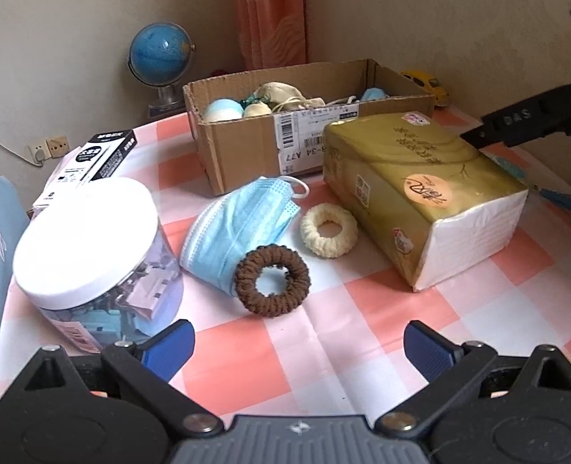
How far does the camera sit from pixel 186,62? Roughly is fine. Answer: Approximately 95 centimeters
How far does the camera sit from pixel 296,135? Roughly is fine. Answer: Approximately 27 centimeters
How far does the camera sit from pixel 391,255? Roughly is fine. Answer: Approximately 21 centimeters
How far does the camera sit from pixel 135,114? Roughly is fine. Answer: Approximately 113 centimeters
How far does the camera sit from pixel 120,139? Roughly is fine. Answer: Approximately 37 centimeters
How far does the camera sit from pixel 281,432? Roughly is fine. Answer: Approximately 6 centimeters
